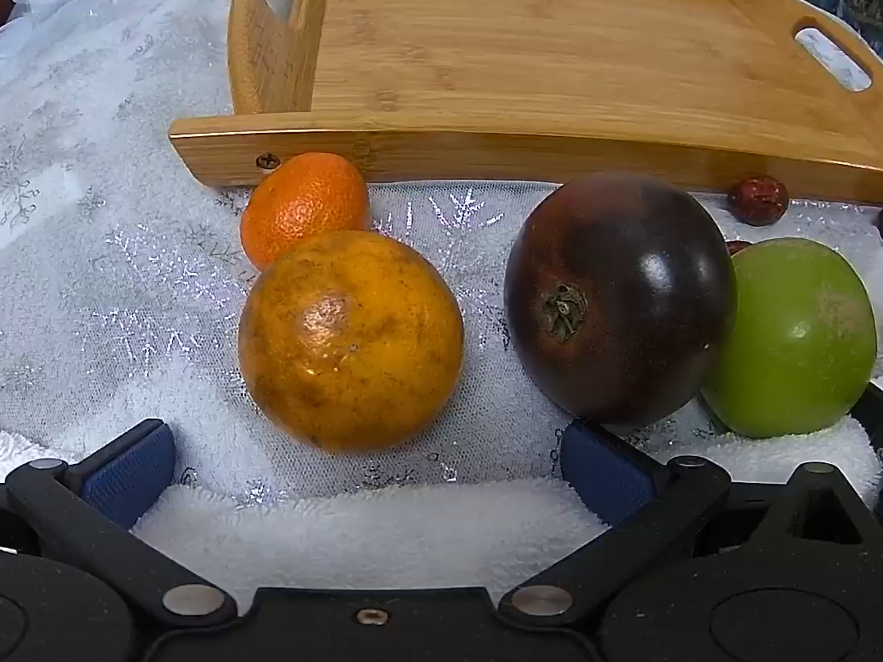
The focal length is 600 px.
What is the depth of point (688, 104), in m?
0.241
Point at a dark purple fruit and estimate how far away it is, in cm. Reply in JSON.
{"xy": [618, 297], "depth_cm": 12.5}
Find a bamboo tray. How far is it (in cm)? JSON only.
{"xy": [534, 46], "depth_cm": 26.9}
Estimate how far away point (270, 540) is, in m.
0.120
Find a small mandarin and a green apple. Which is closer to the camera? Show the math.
Small mandarin: pixel (305, 205), depth: about 16.2 cm
Green apple: pixel (797, 340), depth: about 12.2 cm
Comparison: 12.2 < 16.2
Answer: green apple
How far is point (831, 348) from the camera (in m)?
0.118
